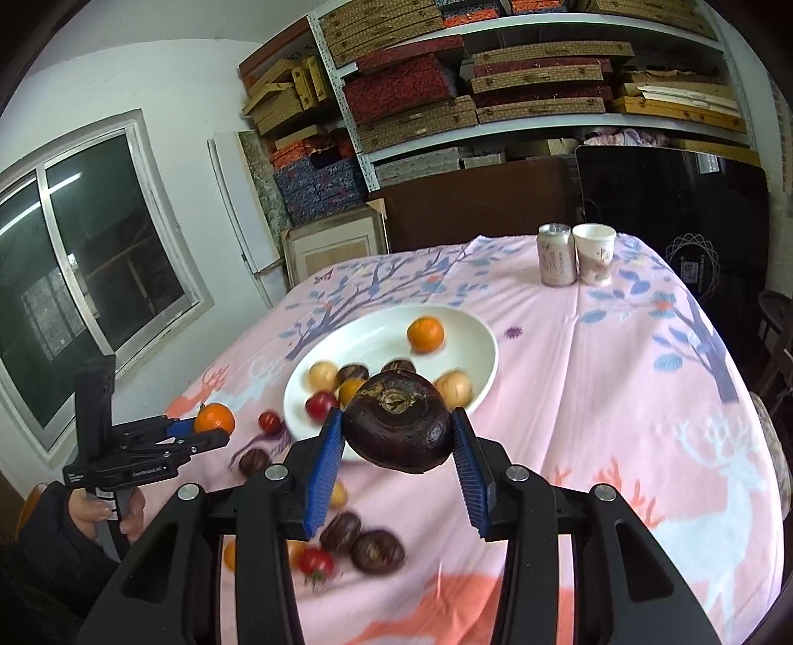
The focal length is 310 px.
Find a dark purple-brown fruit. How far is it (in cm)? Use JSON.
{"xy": [399, 428], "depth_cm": 10.7}
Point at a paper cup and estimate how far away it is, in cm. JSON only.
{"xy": [595, 254], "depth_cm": 37.6}
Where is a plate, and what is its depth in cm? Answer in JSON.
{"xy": [466, 338], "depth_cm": 37.2}
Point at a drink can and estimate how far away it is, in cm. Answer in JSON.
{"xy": [556, 254], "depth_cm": 41.3}
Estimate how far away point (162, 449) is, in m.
0.18
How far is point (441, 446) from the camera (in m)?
0.11
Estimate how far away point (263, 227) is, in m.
1.54
